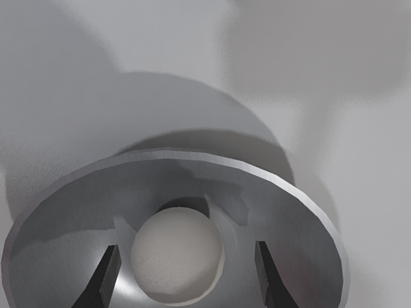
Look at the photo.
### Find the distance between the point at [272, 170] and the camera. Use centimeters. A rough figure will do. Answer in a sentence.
It's 14 cm away.

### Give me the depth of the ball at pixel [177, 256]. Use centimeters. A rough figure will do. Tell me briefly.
11 cm, roughly.

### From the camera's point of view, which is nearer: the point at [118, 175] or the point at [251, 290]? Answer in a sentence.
The point at [118, 175] sits closer.

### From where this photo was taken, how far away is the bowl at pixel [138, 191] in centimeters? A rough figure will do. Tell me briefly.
Maybe 14 cm.

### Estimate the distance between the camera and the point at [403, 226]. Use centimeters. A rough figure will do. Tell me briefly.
Approximately 16 cm.

